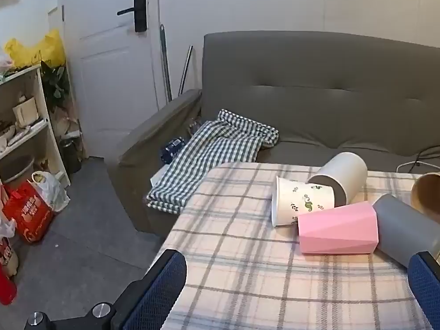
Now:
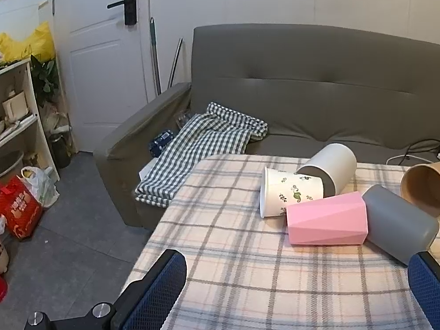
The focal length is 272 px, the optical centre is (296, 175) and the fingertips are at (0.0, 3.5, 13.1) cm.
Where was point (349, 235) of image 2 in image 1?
[359, 244]
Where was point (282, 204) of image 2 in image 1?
[293, 213]
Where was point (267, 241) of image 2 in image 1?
[278, 249]
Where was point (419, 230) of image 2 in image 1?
[429, 239]
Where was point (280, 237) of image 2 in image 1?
[292, 246]
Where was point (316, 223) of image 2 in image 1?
[327, 233]
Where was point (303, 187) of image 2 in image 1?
[315, 197]
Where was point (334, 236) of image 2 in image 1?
[345, 245]
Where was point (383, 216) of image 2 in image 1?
[393, 225]
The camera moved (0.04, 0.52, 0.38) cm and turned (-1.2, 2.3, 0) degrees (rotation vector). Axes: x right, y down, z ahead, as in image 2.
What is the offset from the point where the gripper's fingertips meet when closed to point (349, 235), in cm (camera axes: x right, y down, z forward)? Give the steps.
Match in image 1: (359, 244)
Lens distortion: small
Without the rotation = (359, 244) rotated by (1.2, -2.3, 0) degrees = (347, 237)
Parallax in x = 347 - 349 = -2 px, too small to triangulate
Estimated depth ≈ 31.7 cm
Right of the camera ≈ 6.4 cm
Down from the camera ≈ 7.1 cm
From the fingertips = (right, down, depth) - fingertips = (6.4, 7.1, 31.7) - (0.0, 3.5, 13.1) = (6.4, 3.6, 18.6) cm
Between the fingers? no
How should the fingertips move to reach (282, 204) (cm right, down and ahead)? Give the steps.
Match in image 1: (293, 213)
Lens distortion: small
Without the rotation = (293, 213) rotated by (1.2, -2.3, 0) degrees = (282, 207)
Parallax in y = 207 - 204 = 3 px, too small to triangulate
Estimated depth ≈ 35.1 cm
Right of the camera = (x - centre x) * depth / focal length = (282 - 296) * 35.1 / 272 = -1.8 cm
Down from the camera = (y - centre y) * depth / focal length = (204 - 175) * 35.1 / 272 = 3.7 cm
From the fingertips = (right, down, depth) - fingertips = (-1.8, 3.7, 35.1) - (0.0, 3.5, 13.1) = (-1.8, 0.2, 22.0) cm
Between the fingers? no
